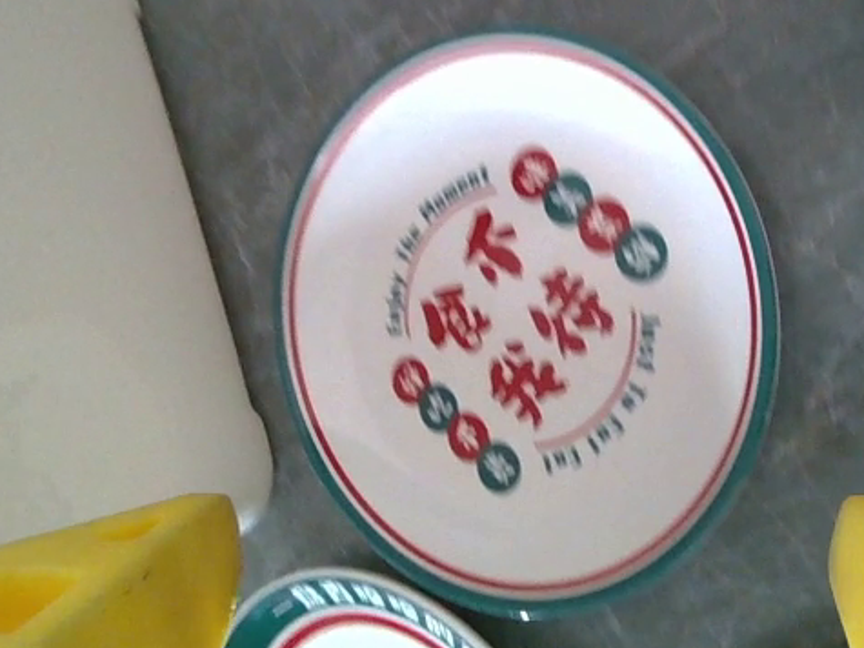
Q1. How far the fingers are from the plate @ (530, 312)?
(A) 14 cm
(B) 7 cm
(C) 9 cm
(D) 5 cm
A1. A

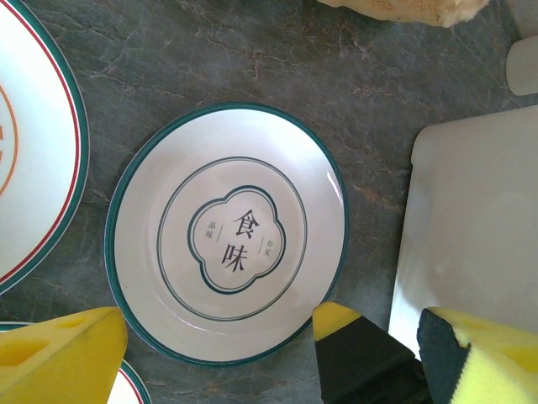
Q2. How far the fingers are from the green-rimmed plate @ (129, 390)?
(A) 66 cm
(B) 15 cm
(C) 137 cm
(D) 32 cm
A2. B

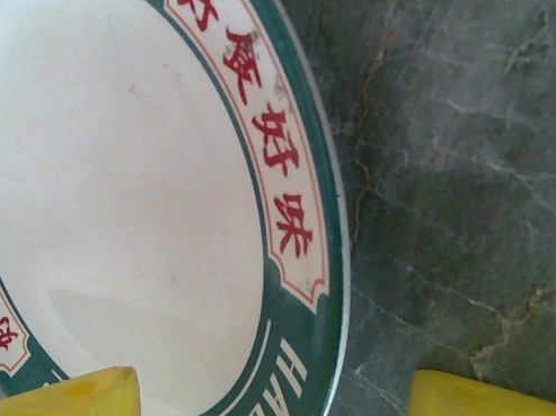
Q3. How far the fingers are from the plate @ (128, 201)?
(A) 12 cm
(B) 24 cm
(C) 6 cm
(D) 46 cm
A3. C

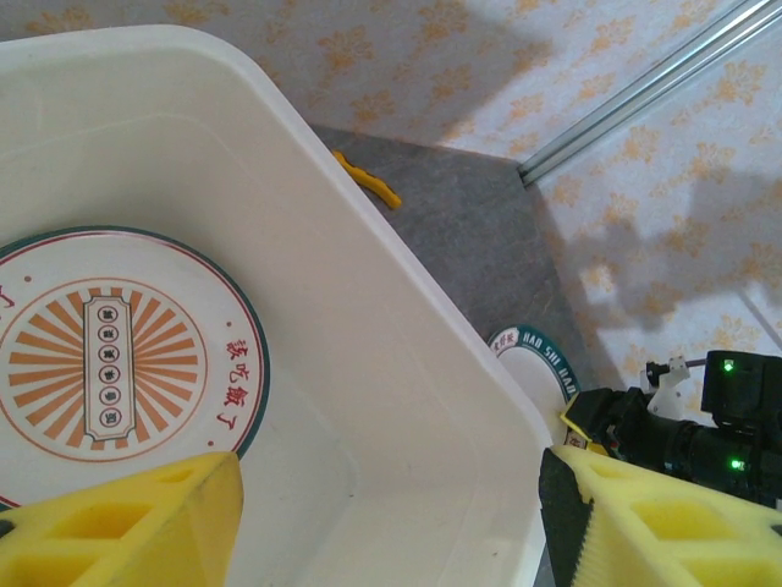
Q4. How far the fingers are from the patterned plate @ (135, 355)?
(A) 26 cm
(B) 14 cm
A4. A

